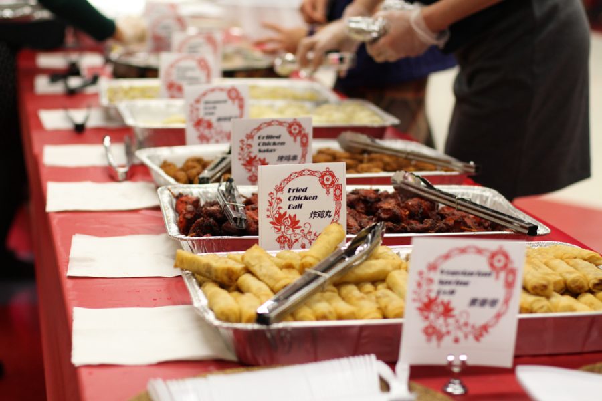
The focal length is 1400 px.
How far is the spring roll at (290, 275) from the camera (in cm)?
156.6
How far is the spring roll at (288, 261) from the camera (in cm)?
159.1
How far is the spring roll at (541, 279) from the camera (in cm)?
156.5
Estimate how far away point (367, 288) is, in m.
1.55
